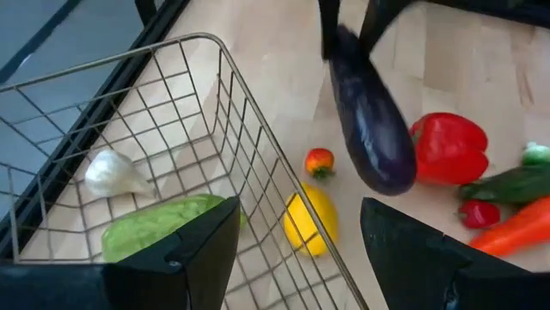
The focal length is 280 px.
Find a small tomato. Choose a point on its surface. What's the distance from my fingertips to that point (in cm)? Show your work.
Where the fingertips would meet: at (303, 206), depth ≈ 11.0 cm
Small tomato: at (320, 161), depth ≈ 29.7 cm
Ahead = object depth − fingertip depth = 29.7 − 11.0 = 18.7 cm
Right of the fingertips ≈ 3.5 cm
Down from the fingertips ≈ -1.5 cm
Straight-line distance = √(ahead² + right² + down²) = √(18.7² + 3.5² + (-1.5)²) = 19.1 cm
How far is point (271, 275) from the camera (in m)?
0.269
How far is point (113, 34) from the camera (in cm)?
145.1
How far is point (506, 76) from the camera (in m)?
0.412
